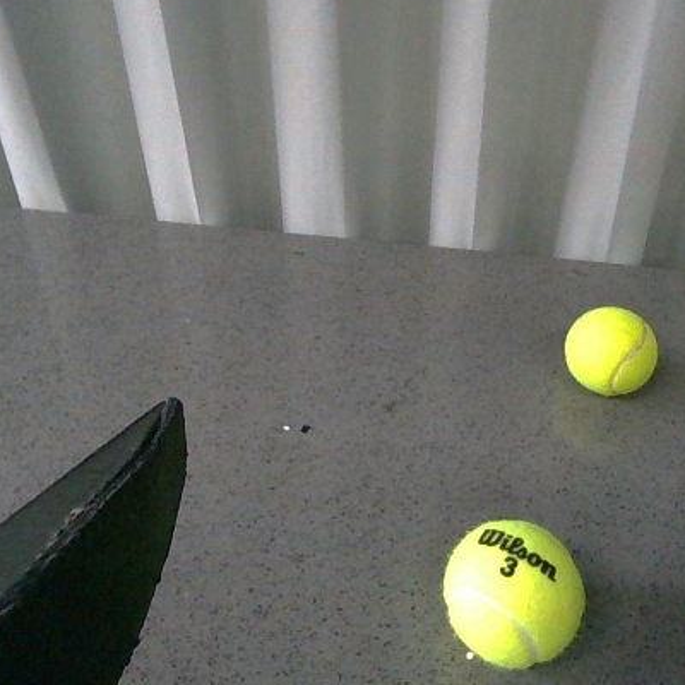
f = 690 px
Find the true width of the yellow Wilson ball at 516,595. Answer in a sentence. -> I'd say 0.068 m.
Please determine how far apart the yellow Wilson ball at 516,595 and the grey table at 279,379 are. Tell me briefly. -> Around 0.272 m.
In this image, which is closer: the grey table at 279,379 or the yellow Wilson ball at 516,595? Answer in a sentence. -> The nearer one is the yellow Wilson ball.
